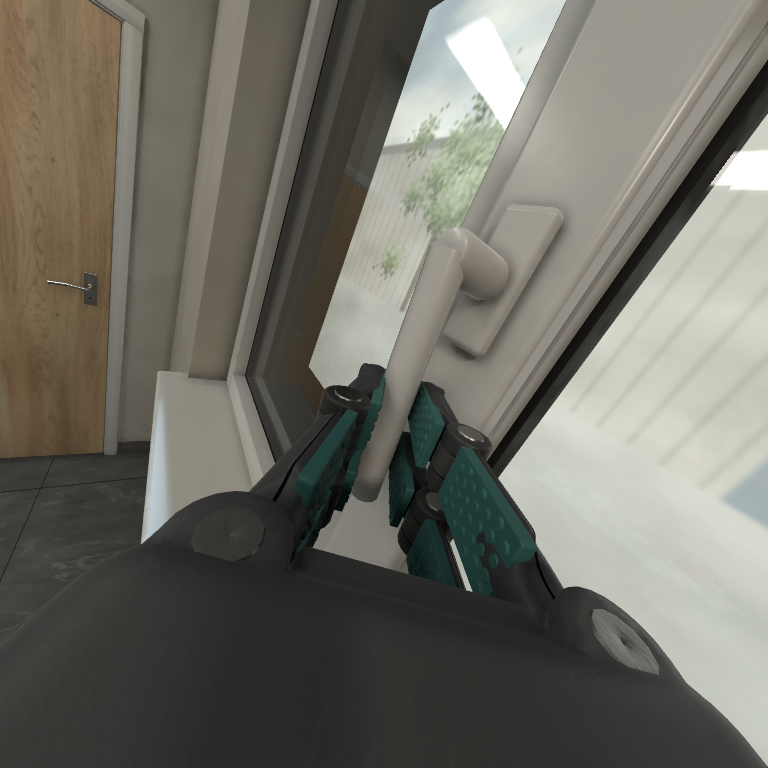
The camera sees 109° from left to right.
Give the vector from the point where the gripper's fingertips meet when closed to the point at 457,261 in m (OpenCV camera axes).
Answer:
(0.027, -0.070, -0.024)

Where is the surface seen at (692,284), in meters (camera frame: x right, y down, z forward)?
(1.409, -0.455, 1.232)

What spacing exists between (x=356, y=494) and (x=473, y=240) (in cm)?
12.4

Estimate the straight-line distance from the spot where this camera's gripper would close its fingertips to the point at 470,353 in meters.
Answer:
0.059

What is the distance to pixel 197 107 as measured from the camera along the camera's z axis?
1135mm

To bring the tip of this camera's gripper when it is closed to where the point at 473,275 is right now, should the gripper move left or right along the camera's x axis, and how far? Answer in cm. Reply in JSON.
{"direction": "right", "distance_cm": 3.5}

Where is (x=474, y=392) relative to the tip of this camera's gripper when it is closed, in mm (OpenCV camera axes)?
(46, -19, 15)

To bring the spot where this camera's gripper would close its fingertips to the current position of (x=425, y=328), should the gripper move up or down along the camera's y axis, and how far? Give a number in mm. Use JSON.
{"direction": "up", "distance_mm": 46}

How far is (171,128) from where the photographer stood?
1.128m

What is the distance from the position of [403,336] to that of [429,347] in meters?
0.012

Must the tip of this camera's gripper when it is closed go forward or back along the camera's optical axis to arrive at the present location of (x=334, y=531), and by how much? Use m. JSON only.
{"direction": "forward", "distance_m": 0.105}

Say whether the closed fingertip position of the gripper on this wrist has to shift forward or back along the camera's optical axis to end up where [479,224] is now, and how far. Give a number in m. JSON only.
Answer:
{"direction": "forward", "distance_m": 0.047}

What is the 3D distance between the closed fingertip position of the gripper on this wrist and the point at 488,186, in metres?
0.169

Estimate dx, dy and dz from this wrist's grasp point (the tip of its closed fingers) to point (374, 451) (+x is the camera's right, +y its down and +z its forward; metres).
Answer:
(-0.006, 0.008, -0.001)

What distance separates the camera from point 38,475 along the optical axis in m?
1.403

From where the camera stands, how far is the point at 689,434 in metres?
1.200

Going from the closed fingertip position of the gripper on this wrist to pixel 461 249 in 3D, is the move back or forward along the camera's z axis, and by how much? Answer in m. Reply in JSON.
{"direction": "back", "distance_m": 0.025}

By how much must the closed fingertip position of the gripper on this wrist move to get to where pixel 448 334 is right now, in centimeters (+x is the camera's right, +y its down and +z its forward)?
(3.4, -5.0, 1.9)

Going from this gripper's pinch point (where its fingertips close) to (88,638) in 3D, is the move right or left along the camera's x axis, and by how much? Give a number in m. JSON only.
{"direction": "left", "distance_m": 0.025}

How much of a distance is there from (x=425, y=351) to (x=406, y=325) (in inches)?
0.53
